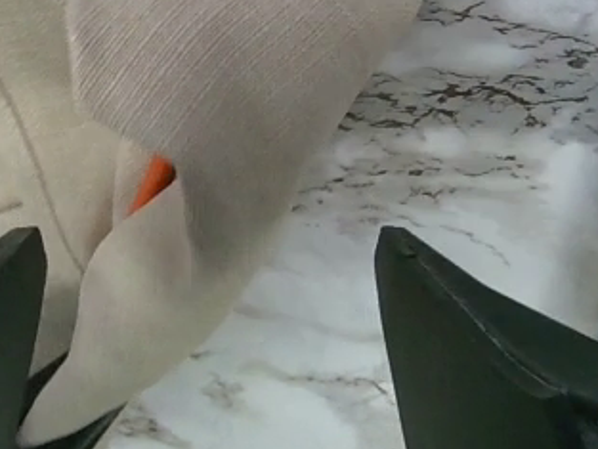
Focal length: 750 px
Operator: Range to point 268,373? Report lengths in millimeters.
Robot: 243
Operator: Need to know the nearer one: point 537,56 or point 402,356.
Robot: point 402,356
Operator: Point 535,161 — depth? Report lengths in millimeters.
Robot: 175
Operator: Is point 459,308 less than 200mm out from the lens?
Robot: yep
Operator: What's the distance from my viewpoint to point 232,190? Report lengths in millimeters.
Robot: 159
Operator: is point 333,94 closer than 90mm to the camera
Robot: nope
